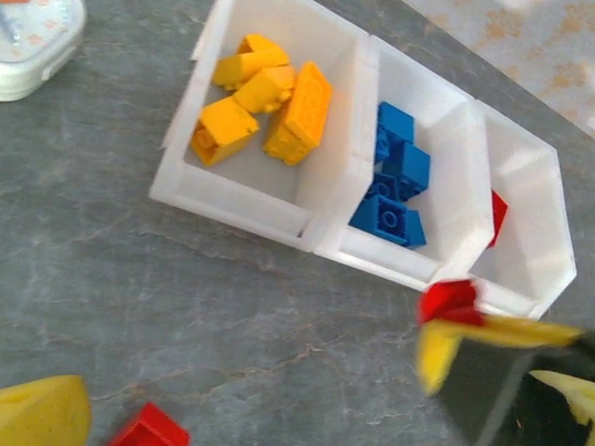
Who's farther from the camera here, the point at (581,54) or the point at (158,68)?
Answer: point at (581,54)
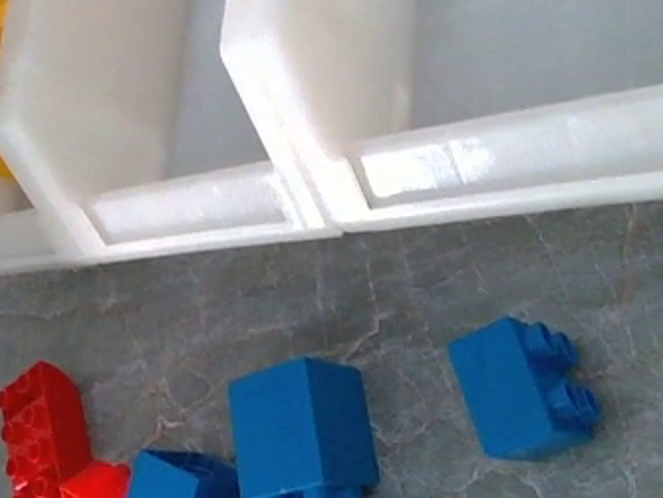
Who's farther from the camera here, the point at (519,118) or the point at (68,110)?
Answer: point at (68,110)
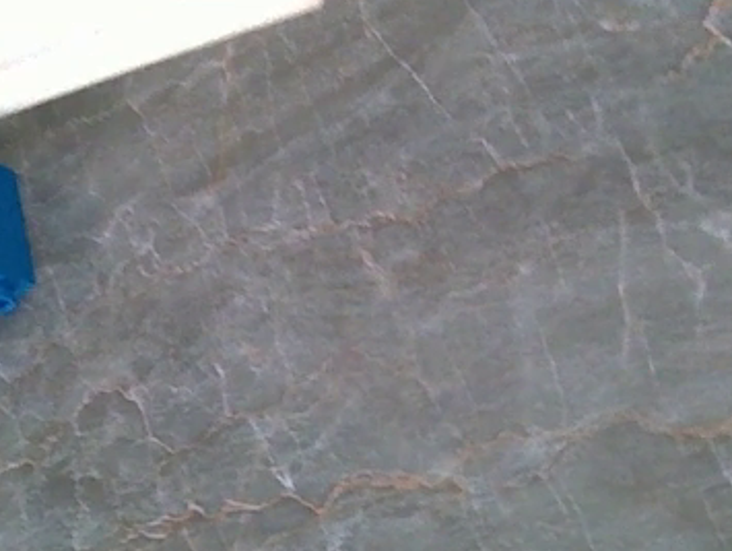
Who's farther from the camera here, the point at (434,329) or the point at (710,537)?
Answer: point at (434,329)
